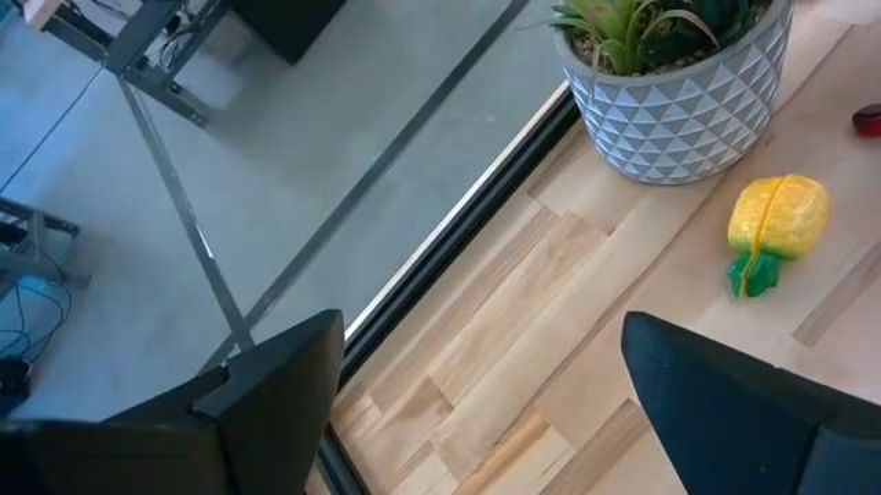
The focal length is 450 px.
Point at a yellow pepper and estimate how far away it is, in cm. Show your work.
Location: (781, 208)
Opposite edges: (776, 282), (779, 177)
Apparent size = √((779 − 776)² + (282 − 177)²) = 105 px
Physical size ≈ 6.5 cm
Depth = focal length × physical size / apparent size = 450 × 6.5 / 105 = 27.9 cm
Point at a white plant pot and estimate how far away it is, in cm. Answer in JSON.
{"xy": [677, 121], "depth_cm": 27.2}
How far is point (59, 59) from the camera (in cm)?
400.2
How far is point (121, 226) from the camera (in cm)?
270.1
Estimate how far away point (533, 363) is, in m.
0.347
